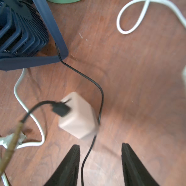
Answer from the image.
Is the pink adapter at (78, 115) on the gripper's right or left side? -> Hmm, left.
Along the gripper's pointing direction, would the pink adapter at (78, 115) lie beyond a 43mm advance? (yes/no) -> No.
